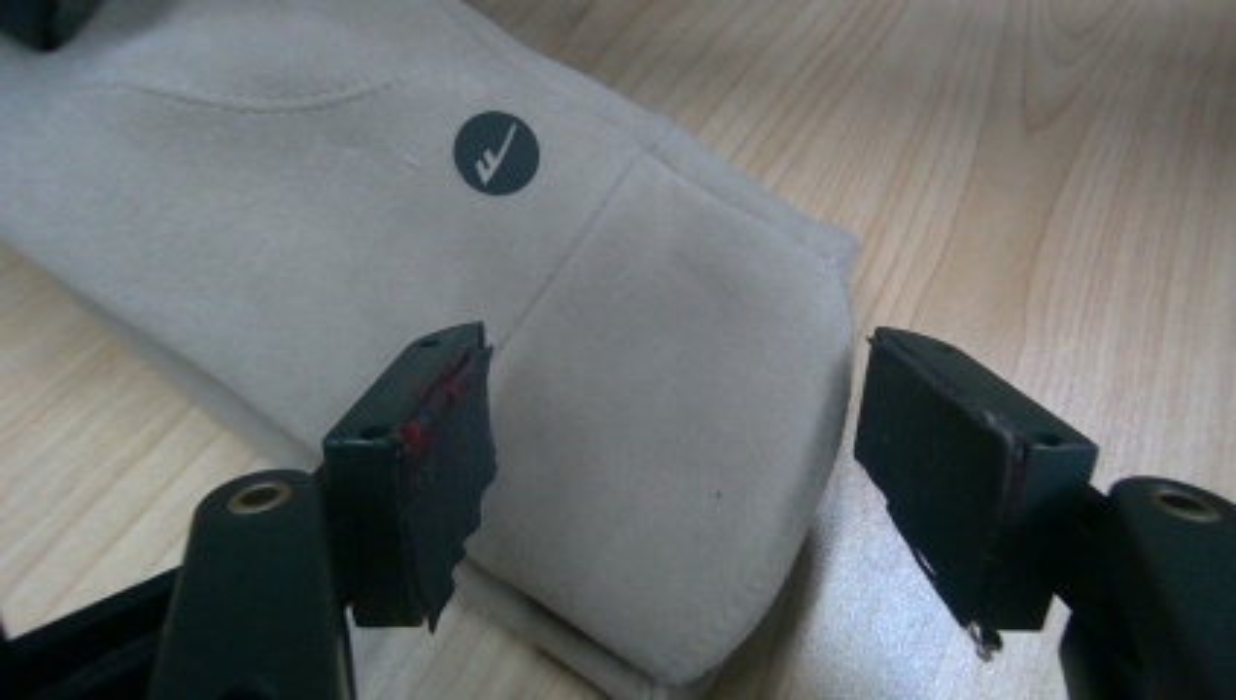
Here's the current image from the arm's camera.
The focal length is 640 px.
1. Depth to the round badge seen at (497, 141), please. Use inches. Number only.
4.5
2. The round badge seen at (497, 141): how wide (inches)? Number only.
0.6
